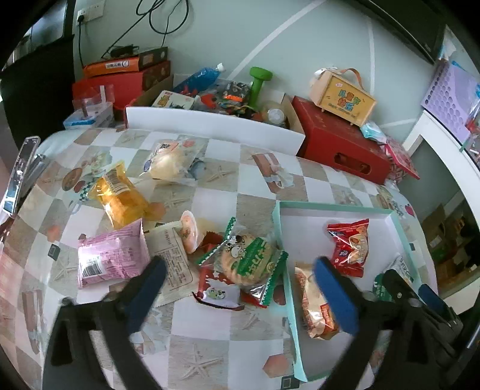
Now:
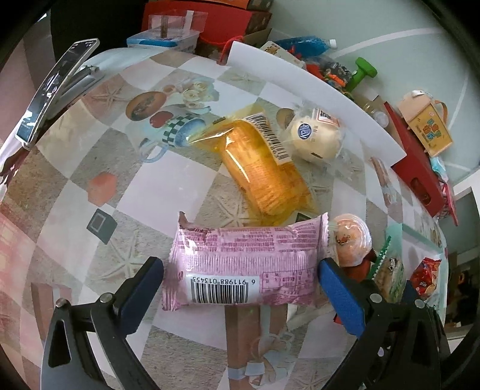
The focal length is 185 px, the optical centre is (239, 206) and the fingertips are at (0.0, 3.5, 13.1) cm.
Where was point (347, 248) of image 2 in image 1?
[188, 238]
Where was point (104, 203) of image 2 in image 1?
[54, 240]
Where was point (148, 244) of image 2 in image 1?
[73, 257]
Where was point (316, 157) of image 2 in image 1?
[160, 180]
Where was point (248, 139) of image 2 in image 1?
[103, 187]
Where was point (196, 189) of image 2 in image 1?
[94, 223]
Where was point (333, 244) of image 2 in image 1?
[174, 237]
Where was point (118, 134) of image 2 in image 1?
[58, 201]
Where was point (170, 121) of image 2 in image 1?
[83, 187]
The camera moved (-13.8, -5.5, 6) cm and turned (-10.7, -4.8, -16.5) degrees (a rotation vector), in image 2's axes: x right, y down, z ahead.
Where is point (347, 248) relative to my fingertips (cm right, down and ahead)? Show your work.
Same point in image 1: (188, 238)
Lens distortion: too large to triangulate
Depth by eye ≈ 14.2 cm
Right of the camera ≈ 9.7 cm
Down from the camera ≈ 3.8 cm
Offset = (right, down, depth) - fingertips = (9.7, 3.8, 14.2) - (0.0, 3.5, 13.1) = (9.7, 0.3, 1.1) cm
Between the fingers? no
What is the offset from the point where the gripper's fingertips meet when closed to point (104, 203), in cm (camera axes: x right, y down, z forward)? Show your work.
Same point in image 1: (54, 240)
Lens distortion: too large to triangulate
Depth by eye ≈ 11.8 cm
Right of the camera ≈ -10.7 cm
Down from the camera ≈ -0.3 cm
Offset = (right, down, depth) - fingertips = (-10.7, -0.3, 11.8) - (0.0, 3.5, 13.1) = (-10.7, -3.8, -1.3) cm
Between the fingers? no
